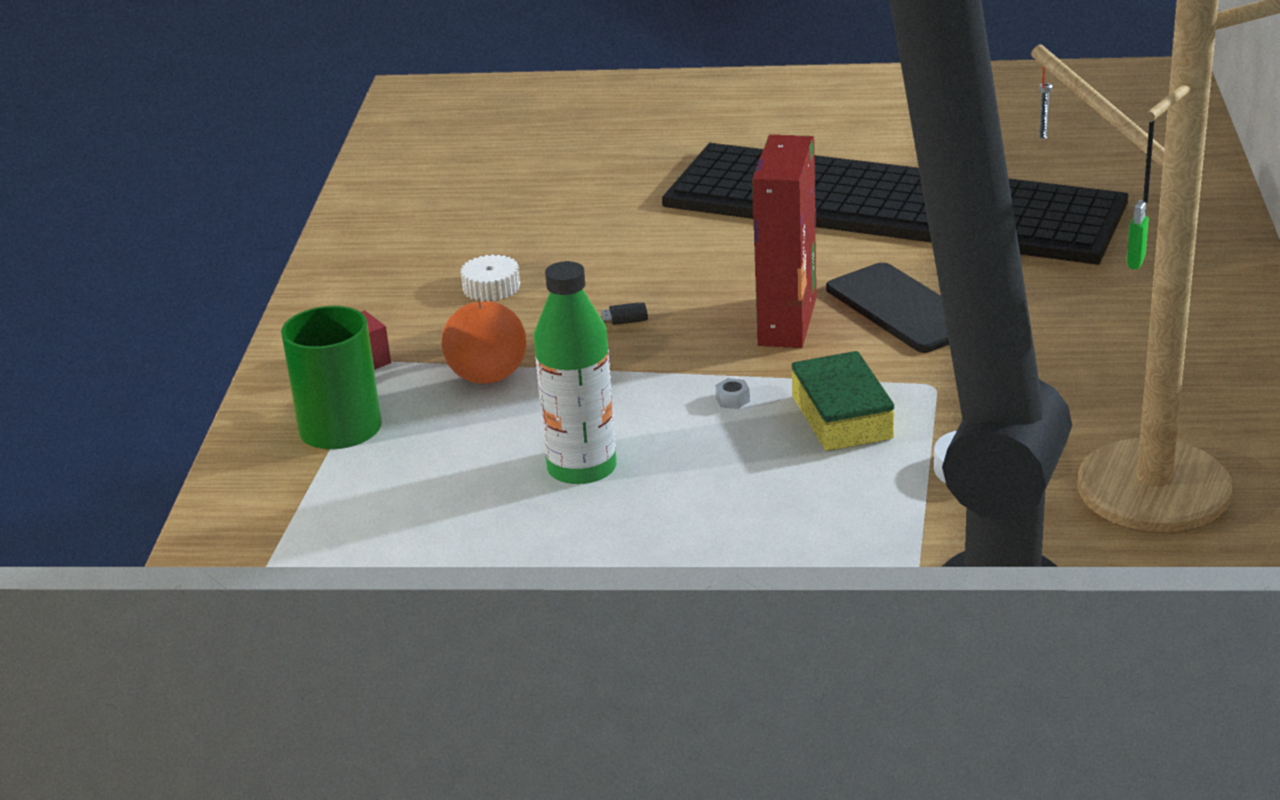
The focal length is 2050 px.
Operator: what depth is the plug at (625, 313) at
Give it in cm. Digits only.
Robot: 184
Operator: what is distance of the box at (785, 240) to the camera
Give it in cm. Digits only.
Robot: 173
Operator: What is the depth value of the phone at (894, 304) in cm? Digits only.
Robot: 183
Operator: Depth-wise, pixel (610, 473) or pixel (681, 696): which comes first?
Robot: pixel (681, 696)
